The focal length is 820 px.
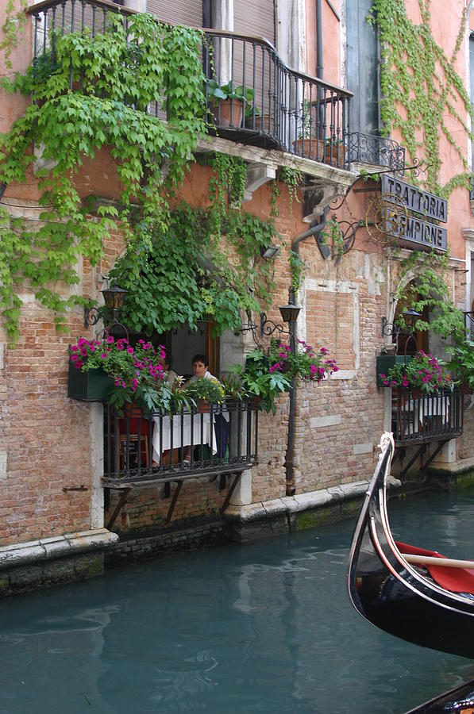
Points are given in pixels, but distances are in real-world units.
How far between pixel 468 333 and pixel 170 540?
18.4ft

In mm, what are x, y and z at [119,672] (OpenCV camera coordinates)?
(-661, 1774, 4582)

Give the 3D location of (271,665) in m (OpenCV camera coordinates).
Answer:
(0.20, 1.80, 4.75)

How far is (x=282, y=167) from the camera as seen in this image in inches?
301

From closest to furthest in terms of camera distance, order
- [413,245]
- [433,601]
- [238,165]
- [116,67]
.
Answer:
[433,601] → [116,67] → [238,165] → [413,245]

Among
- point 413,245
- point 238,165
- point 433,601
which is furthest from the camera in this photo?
point 413,245

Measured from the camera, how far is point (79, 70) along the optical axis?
5.64 m

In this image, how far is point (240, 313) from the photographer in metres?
7.63

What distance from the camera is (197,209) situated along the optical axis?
281 inches

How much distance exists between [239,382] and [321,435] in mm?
1482

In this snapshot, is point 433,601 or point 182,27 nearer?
point 433,601

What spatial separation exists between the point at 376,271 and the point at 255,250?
229 cm

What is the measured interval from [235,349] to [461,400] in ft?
13.5

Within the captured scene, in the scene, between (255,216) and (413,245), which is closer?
(255,216)

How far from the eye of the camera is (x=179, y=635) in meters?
5.17

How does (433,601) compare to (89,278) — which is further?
(89,278)

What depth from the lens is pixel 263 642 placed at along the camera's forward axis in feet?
16.7

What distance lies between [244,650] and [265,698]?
638 millimetres

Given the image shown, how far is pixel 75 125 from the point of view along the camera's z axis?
5.48m

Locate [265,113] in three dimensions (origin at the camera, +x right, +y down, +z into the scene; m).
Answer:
(0.27, -2.26, 7.56)

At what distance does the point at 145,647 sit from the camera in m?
4.94

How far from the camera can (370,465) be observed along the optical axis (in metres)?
9.17

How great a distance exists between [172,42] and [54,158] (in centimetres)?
128
